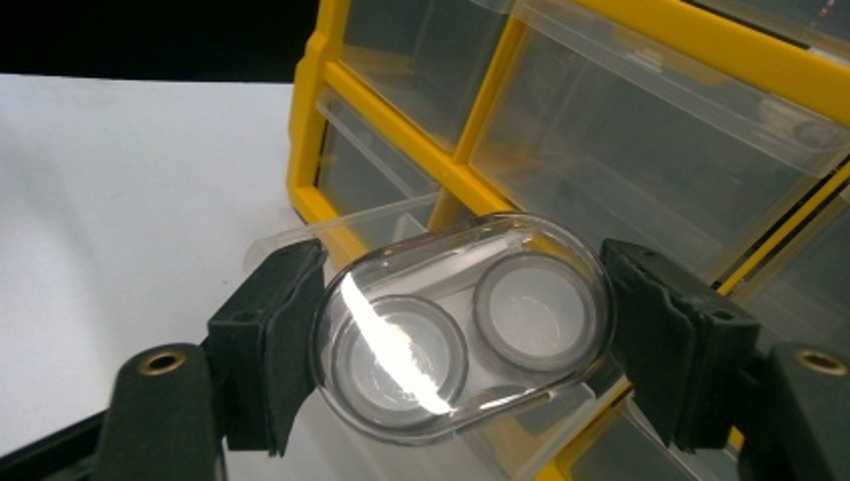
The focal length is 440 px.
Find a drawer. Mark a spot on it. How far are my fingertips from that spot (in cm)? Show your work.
Where the fingertips would meet: pixel (458, 265), depth: about 11.2 cm
Drawer: pixel (638, 147), depth: about 15.5 cm
Forward = object depth - fingertip depth = 15.5 - 11.2 = 4.3 cm
Right of the fingertips: about 6.8 cm
Down from the fingertips: about -4.0 cm
Straight-line distance = sqrt(forward^2 + right^2 + down^2) = sqrt(4.3^2 + 6.8^2 + (-4.0)^2) = 9.0 cm
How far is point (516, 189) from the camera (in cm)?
19.7
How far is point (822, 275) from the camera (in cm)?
12.5
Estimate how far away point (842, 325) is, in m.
0.125
